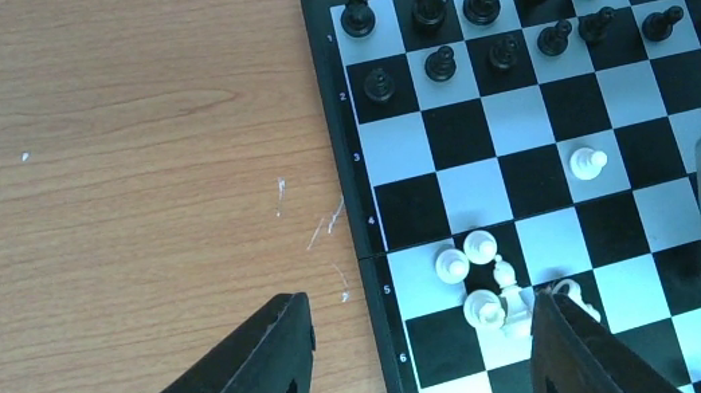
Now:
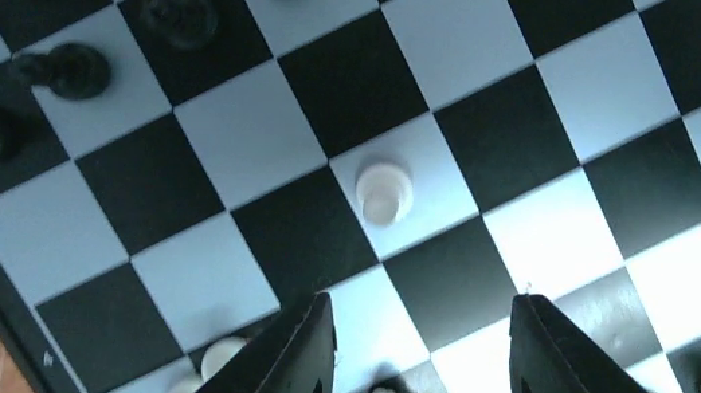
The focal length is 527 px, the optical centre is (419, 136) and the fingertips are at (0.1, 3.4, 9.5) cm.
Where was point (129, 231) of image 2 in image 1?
[440, 156]
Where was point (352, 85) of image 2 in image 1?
[575, 106]
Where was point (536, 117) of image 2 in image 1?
[665, 143]
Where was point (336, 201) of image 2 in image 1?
[555, 166]
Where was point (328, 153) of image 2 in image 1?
[556, 138]
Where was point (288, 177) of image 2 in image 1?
[533, 146]
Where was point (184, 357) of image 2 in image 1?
[450, 237]
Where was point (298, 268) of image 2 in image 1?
[528, 199]
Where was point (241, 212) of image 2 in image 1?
[503, 159]
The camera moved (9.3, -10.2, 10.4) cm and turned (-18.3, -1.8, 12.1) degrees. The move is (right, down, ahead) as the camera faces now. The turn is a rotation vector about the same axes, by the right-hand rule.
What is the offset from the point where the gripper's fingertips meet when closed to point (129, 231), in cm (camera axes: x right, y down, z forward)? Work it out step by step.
In image 1: (440, 156)
Lens distortion: small
Without the rotation = (440, 156) rotated by (18.3, 1.8, -12.1) degrees = (443, -22)
Shift in x = 443 - 129 = 314 px
Pixels from centre = 443 - 419 = 24 px
Depth = (focal length * move right - pixels from centre * move ahead) / shift = (527 * 9.3 - 24 * 10.4) / 314 = (4901.1 - 249.6) / 314 = 4651.5 / 314 = 14.8 cm
Right of the camera = (x - centre x) * depth / focal length = (129 - 419) * 14.8 / 527 = -8.1 cm
Down from the camera = (y - centre y) * depth / focal length = (231 - 136) * 14.8 / 527 = 2.7 cm
Offset = (right, down, depth) - fingertips = (-8.1, 2.7, 14.8) - (0.1, 3.4, 9.5) = (-8.2, -0.7, 5.3) cm
Between the fingers? no
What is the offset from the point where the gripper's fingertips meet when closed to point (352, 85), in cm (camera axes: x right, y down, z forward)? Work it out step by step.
In image 1: (575, 106)
Lens distortion: small
Without the rotation = (575, 106) rotated by (18.3, 1.8, -12.1) degrees = (578, -111)
Shift in x = 578 - 352 = 226 px
Pixels from centre = 578 - 419 = 159 px
Depth = (focal length * move right - pixels from centre * move ahead) / shift = (527 * 9.3 - 159 * 10.4) / 226 = (4901.1 - 1653.6) / 226 = 3247.5 / 226 = 14.4 cm
Right of the camera = (x - centre x) * depth / focal length = (352 - 419) * 14.4 / 527 = -1.8 cm
Down from the camera = (y - centre y) * depth / focal length = (85 - 136) * 14.4 / 527 = -1.4 cm
Offset = (right, down, depth) - fingertips = (-1.8, -1.4, 14.4) - (0.1, 3.4, 9.5) = (-1.9, -4.8, 4.9) cm
Between the fingers? no
